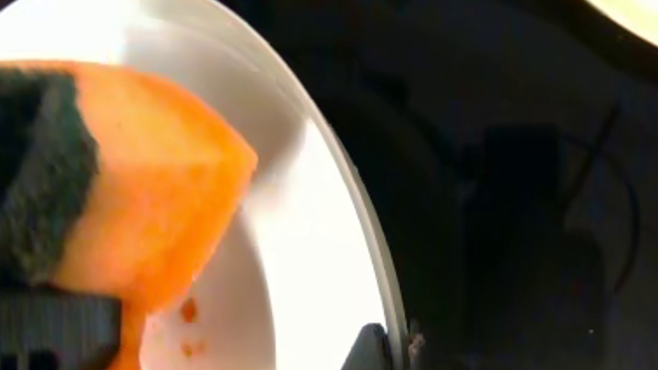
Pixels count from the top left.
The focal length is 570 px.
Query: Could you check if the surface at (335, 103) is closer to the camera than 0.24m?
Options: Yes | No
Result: Yes
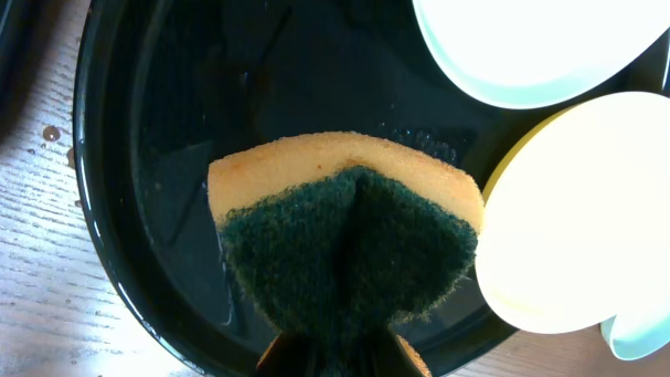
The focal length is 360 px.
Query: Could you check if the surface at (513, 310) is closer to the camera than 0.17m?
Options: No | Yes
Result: No
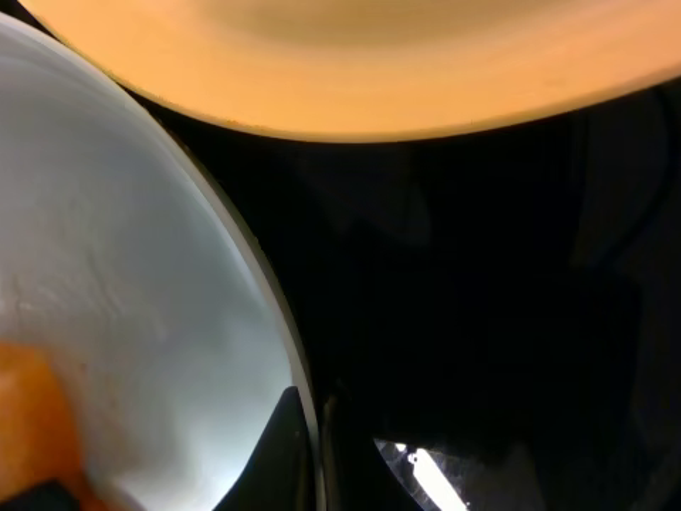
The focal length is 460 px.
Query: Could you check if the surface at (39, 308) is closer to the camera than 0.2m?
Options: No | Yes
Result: Yes
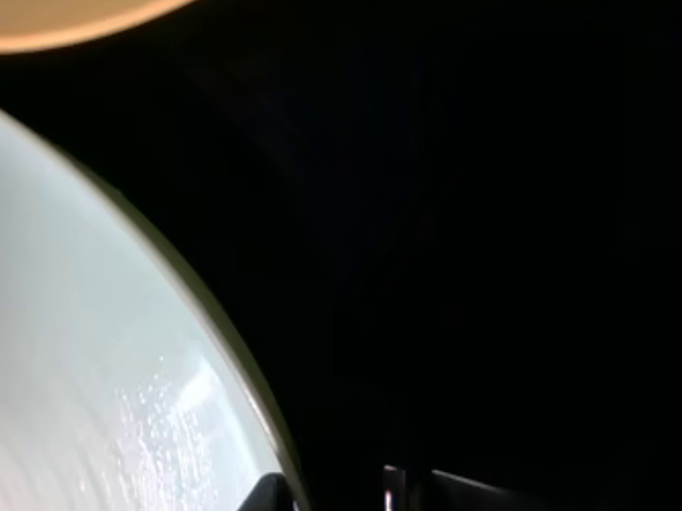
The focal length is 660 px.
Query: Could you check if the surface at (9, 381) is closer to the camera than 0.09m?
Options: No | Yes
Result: No
